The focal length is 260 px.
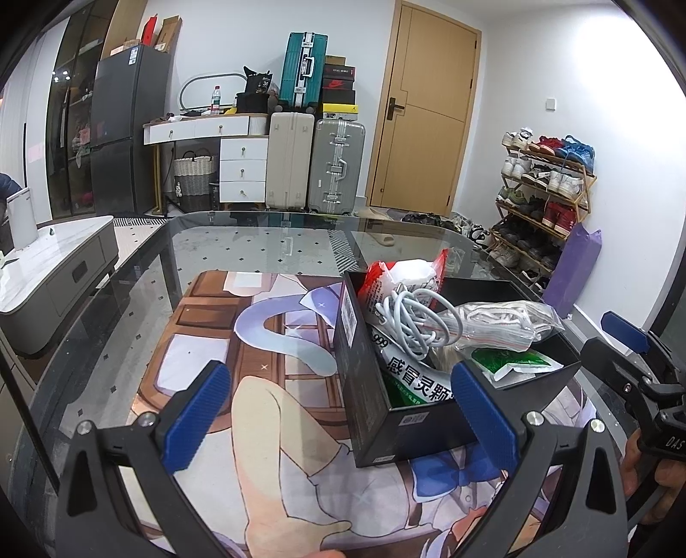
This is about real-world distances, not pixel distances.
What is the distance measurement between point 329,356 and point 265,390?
6.3 centimetres

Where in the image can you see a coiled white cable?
(412, 320)

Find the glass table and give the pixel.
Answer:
(240, 245)

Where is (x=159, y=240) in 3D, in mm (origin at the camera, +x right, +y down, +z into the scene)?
(-335, -82, 396)

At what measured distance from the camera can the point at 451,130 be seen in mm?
2052

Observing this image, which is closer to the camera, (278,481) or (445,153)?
(278,481)

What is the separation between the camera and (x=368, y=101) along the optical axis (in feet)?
6.07

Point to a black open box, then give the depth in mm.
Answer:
(373,386), 119 mm

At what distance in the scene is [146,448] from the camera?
0.141ft

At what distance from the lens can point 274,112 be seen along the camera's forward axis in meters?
1.46

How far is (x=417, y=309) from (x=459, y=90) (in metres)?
2.74

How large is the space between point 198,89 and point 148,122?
1.584ft

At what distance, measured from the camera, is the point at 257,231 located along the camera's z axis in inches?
20.18

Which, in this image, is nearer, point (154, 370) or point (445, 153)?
point (154, 370)

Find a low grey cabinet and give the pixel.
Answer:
(56,266)

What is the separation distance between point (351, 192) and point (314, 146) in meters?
0.43

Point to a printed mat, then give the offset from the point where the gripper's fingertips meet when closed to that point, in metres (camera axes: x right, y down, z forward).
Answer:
[246, 358], offset (-0.077, 0.025, 0.070)

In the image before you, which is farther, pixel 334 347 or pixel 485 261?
pixel 485 261

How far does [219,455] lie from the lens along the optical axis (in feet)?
0.41

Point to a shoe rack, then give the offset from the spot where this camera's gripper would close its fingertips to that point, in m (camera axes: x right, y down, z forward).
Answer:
[545, 193], offset (1.279, -0.607, 1.082)

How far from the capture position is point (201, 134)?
141.9 cm

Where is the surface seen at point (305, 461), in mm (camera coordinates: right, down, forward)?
(-22, 109, 136)

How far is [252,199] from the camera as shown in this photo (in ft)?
5.80
